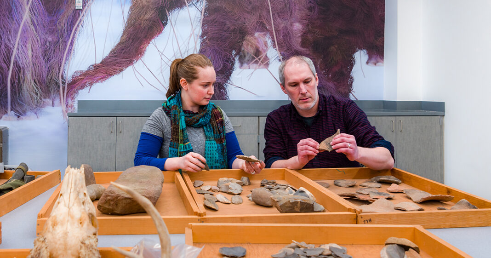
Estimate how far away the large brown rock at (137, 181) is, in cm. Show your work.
Edge pixels: (103, 191), (161, 191)
Real span ≈ 17.0 cm
Apparent span = 161 - 103 = 58 px
Focal length ≈ 380 px
Distance = focal length × real span / apparent span = 380 × 17.0 / 58 = 111.4 cm
